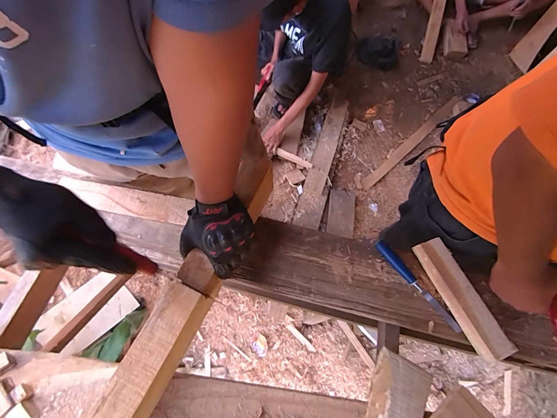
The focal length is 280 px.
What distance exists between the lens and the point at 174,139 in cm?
50.4

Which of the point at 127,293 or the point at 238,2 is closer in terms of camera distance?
the point at 238,2

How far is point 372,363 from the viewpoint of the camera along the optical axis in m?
1.083

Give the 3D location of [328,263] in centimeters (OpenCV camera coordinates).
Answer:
(10.7, 11.8, 60.7)

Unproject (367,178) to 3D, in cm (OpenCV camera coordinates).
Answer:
(44.8, -15.1, 142.0)

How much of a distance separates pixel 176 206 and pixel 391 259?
484 millimetres

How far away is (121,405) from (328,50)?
120.9 cm

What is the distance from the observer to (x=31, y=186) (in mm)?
313

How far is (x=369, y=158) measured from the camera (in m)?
1.474

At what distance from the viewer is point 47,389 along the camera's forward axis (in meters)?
0.501

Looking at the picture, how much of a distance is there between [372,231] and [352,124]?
58.1 cm

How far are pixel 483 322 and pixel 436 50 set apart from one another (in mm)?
1764

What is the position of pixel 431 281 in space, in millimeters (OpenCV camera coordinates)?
(319, 152, 588)

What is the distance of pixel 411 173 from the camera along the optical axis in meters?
1.437

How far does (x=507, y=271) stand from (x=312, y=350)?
0.861 meters

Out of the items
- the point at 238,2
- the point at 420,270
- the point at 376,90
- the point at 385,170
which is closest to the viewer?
the point at 238,2

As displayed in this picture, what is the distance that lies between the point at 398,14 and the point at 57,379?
2325 mm

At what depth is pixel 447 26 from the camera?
5.581 ft

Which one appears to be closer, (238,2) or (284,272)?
(238,2)

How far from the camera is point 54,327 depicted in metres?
1.156

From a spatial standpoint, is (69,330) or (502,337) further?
(69,330)

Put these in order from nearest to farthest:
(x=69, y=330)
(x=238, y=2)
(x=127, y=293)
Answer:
(x=238, y=2) < (x=69, y=330) < (x=127, y=293)

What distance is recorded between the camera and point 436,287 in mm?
579
